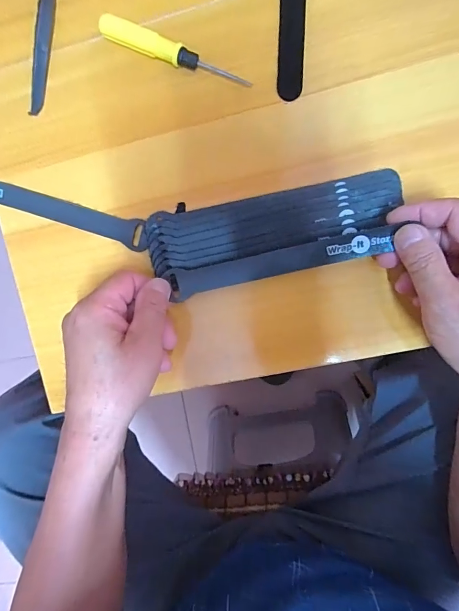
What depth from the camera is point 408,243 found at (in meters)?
0.250

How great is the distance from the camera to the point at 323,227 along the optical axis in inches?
11.27

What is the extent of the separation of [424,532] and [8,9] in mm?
592

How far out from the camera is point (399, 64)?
0.271m

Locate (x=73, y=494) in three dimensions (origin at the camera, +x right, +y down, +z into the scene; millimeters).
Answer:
(-106, 129, 248)

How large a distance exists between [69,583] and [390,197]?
0.367 metres

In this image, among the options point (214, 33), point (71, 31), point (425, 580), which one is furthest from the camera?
point (425, 580)

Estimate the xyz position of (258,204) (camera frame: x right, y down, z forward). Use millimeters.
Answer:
(24, -82, 296)

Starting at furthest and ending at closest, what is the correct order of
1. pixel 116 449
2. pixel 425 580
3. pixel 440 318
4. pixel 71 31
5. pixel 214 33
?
1. pixel 425 580
2. pixel 71 31
3. pixel 214 33
4. pixel 116 449
5. pixel 440 318

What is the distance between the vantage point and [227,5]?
27.6cm

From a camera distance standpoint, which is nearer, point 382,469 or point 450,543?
point 450,543

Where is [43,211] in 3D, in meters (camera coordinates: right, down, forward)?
(-0.162, -0.082, 0.316)

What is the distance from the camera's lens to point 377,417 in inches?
15.16

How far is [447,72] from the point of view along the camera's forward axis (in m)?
0.269

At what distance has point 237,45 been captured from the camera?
0.913 feet

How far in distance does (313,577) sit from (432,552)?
0.123 meters

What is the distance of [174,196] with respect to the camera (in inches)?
11.87

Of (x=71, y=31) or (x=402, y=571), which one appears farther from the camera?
(x=402, y=571)

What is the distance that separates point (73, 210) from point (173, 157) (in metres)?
0.098

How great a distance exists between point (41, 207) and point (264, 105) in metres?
0.206

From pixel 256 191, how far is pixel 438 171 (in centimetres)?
13.9

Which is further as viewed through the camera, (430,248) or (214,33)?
(214,33)

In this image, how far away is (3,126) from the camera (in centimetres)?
30.6
